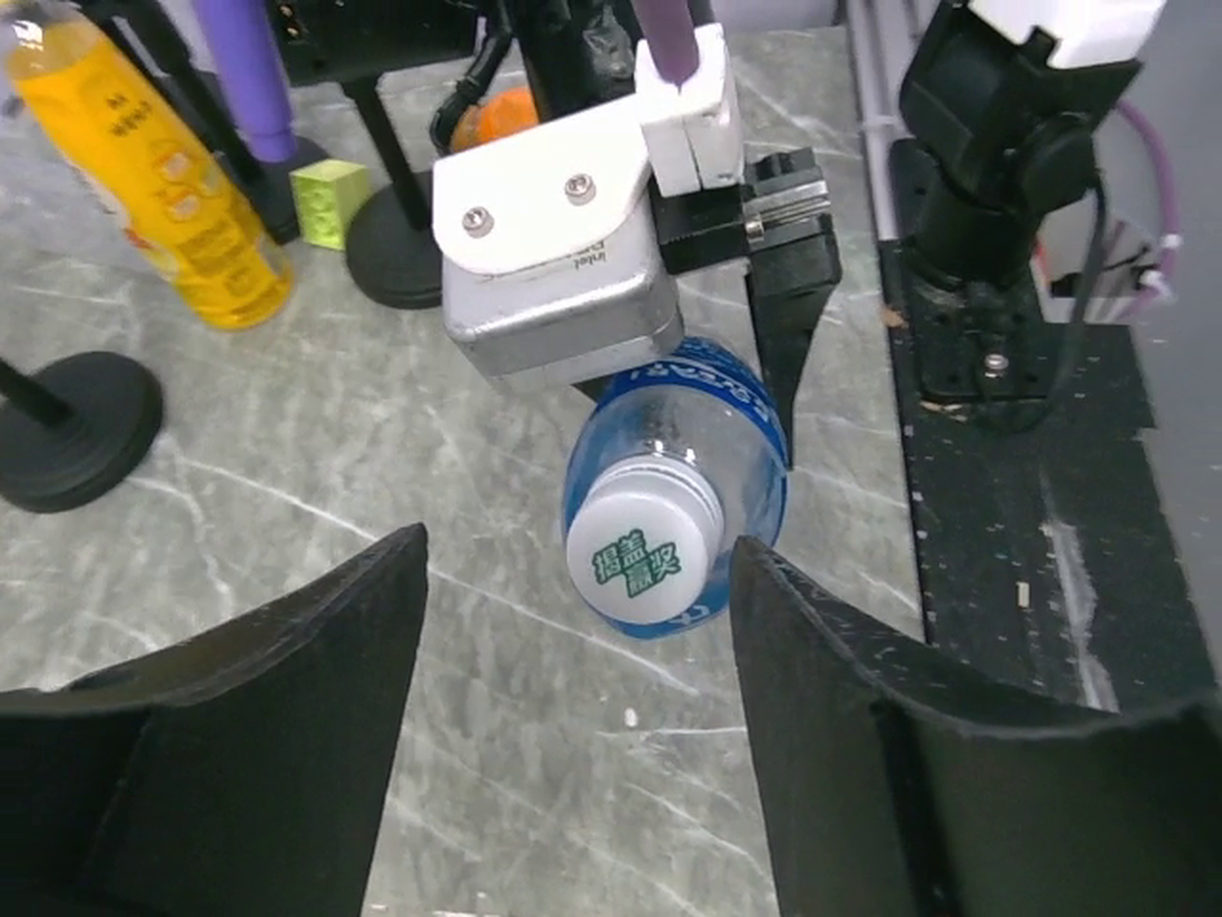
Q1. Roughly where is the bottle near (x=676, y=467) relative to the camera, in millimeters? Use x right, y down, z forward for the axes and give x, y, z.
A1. (14, 1, 157)

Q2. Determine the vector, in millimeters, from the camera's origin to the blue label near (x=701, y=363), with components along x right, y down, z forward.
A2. (23, -24, 183)

